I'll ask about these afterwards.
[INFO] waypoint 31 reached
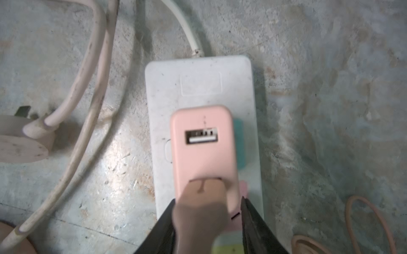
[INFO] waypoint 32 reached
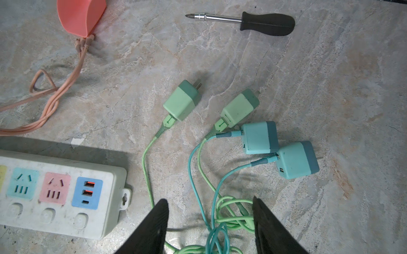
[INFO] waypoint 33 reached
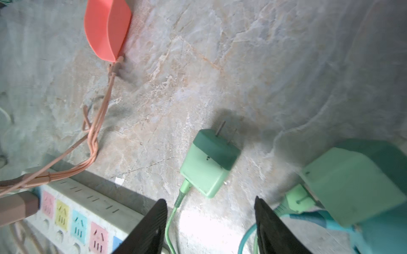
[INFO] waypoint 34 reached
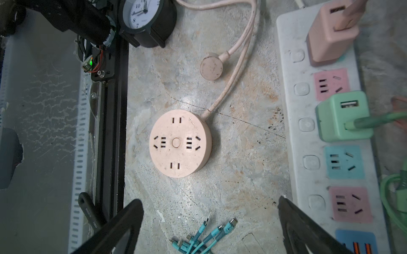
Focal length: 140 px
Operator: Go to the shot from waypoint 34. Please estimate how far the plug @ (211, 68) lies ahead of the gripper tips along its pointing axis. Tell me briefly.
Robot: 6.8 inches along the approach axis.
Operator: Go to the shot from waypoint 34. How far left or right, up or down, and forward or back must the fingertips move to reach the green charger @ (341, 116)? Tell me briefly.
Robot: Move 4.7 inches right, 1.4 inches up and 2.2 inches forward.
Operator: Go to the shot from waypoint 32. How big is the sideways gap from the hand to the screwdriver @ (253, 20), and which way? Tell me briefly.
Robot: 2.9 inches right.
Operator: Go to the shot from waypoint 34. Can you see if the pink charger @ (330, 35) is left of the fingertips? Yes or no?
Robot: no
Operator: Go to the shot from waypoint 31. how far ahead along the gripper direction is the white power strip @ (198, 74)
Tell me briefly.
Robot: Approximately 1.7 inches.
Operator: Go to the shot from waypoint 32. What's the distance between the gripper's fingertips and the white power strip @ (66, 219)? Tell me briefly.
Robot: Distance is 7.9 inches.
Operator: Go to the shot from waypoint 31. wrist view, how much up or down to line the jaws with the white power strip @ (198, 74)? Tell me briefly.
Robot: I'd say 2.8 inches up.
